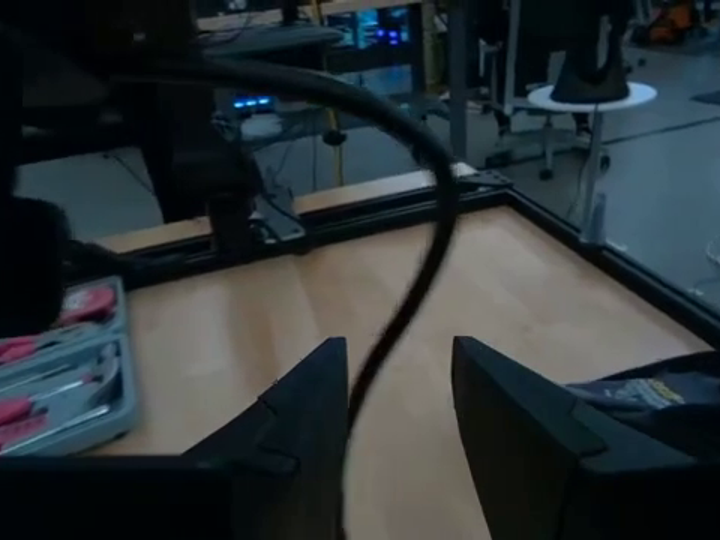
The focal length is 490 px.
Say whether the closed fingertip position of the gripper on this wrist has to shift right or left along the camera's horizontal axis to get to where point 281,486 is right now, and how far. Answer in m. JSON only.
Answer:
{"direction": "left", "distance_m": 0.017}

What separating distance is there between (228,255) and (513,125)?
2.883 metres

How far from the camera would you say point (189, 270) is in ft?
1.952

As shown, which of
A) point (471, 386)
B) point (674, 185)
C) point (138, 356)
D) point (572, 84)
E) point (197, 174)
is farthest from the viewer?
point (674, 185)

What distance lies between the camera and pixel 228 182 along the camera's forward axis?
546mm

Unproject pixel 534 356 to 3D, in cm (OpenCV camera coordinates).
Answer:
(14.9, 7.4, 41.5)

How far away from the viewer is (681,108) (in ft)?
11.367

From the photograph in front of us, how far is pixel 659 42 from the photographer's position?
5.128 metres

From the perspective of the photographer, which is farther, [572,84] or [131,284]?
[572,84]

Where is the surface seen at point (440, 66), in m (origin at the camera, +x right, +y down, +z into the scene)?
(0.491, -1.244, 2.980)

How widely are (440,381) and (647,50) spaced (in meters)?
6.113

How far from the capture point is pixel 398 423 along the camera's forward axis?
36.8 cm

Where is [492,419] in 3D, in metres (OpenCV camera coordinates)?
(0.022, 0.025, 0.081)

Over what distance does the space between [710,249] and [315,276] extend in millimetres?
2028

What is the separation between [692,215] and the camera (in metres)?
2.223

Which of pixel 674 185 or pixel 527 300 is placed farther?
pixel 674 185

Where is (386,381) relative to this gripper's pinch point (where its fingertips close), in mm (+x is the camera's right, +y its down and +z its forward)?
(13, 74, 297)

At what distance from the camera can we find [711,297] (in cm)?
170.3

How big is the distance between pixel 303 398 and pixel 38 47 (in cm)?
10.3

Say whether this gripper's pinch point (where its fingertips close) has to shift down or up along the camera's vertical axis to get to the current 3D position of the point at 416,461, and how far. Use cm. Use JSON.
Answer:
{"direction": "down", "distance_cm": 11.4}

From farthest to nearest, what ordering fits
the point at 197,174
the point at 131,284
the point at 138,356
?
the point at 131,284 > the point at 197,174 > the point at 138,356

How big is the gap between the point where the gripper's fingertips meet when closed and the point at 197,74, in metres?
0.081

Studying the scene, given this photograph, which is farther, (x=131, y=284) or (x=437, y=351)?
(x=131, y=284)

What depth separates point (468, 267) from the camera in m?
0.548

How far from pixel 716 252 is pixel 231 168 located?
2.110 meters

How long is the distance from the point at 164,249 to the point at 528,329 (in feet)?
1.485

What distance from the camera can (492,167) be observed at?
2.834m
